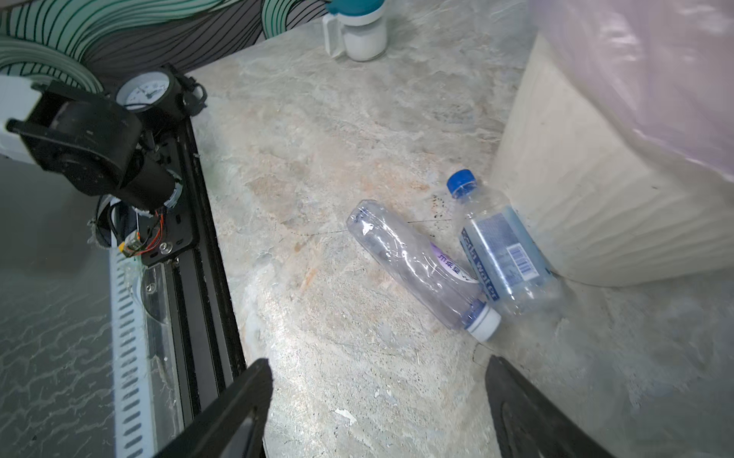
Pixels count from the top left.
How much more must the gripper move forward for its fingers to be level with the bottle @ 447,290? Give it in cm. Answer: 13.1 centimetres
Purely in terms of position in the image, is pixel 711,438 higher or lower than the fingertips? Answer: lower
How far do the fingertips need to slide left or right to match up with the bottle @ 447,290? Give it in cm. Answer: 6.9 centimetres right
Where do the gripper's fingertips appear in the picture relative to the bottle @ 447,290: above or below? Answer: below
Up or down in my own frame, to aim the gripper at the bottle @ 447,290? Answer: down
